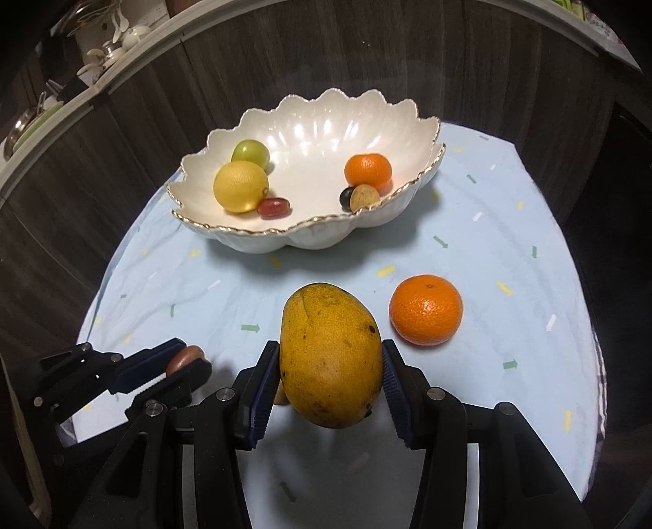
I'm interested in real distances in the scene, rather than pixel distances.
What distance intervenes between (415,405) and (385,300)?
0.112 metres

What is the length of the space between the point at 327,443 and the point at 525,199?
296 mm

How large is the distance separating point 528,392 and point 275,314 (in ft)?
0.643

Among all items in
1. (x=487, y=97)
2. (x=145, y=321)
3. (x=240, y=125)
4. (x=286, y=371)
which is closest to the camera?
(x=286, y=371)

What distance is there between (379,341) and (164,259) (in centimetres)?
25.7

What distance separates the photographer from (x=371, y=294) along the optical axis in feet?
0.604

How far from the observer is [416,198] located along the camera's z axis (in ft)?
0.759

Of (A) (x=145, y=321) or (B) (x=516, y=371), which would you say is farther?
(A) (x=145, y=321)

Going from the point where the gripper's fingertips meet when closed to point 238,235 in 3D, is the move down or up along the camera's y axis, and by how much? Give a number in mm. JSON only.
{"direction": "up", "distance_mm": 65}

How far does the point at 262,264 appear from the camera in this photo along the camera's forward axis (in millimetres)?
217

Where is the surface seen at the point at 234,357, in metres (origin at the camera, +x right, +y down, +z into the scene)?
(-0.071, 0.058, 0.173)

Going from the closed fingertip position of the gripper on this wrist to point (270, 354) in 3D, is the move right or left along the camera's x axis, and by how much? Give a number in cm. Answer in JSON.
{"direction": "left", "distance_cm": 2.7}

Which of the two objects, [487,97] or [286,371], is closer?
[286,371]

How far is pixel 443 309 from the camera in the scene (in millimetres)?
132

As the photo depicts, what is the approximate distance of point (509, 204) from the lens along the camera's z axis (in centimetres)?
20.5

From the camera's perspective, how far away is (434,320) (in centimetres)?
13.2

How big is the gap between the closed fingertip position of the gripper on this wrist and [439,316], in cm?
6.3

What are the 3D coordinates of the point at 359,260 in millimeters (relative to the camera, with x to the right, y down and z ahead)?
(24, -16, 202)

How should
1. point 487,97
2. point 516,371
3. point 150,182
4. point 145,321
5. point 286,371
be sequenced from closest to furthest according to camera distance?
point 286,371, point 516,371, point 145,321, point 487,97, point 150,182

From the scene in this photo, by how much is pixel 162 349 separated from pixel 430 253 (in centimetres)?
20.6

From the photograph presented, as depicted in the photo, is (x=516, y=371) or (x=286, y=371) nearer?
(x=286, y=371)

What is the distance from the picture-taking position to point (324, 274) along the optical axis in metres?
0.201

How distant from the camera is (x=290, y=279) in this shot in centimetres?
20.3

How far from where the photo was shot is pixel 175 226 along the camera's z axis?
0.271 metres

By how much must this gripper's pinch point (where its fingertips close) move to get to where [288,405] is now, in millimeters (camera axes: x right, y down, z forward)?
(-28, 45, 20)

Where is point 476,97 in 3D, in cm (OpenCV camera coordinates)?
(30.7, -38.1, 35.0)

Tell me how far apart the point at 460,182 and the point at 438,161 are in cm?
9.6
